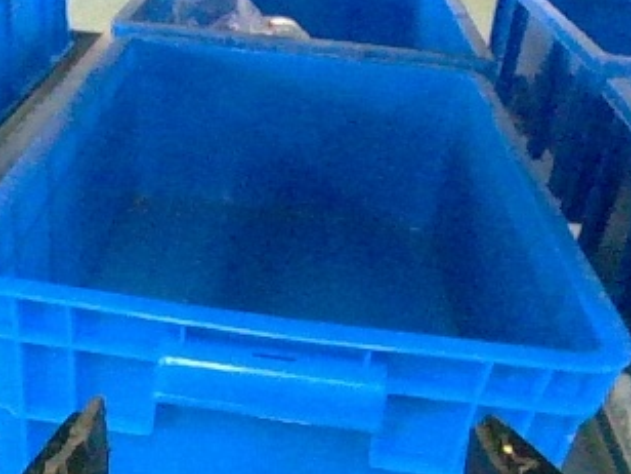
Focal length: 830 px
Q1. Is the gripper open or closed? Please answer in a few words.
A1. The gripper is open.

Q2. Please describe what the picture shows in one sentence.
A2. The picture shows an empty blue plastic bin in the foreground, with other blue bins around it and the tips of a gripper visible at the bottom edge.

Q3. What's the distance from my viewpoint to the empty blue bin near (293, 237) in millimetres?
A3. Somewhere near 757 millimetres.

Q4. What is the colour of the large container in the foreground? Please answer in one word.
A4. Blue

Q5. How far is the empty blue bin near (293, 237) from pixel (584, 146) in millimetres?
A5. About 282 millimetres, straight-line.

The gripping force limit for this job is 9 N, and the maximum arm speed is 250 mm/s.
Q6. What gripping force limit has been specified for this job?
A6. The gripping force limit is 9 N.

